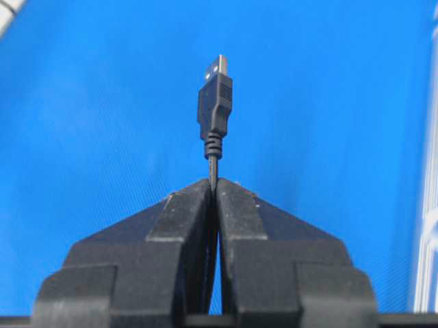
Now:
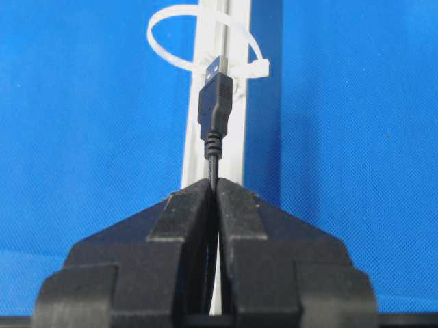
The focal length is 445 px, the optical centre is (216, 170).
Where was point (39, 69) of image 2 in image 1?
hidden
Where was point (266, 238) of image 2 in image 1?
on the gripper
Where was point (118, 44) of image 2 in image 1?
[322, 173]
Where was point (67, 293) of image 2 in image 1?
on the gripper
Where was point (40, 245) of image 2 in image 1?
out of view
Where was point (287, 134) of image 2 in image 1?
out of view
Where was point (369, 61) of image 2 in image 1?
out of view
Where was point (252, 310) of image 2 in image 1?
on the gripper
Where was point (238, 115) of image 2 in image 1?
out of view
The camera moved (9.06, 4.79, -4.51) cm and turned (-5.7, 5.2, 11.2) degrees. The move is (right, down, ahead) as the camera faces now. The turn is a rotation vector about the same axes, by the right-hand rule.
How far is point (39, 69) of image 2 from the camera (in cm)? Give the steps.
In image 1: hidden, so can't triangulate
Depth ≈ 26.5 cm
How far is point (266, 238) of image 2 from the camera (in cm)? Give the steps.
In image 1: it moves with the camera, so can't triangulate
Depth ≈ 9.8 cm
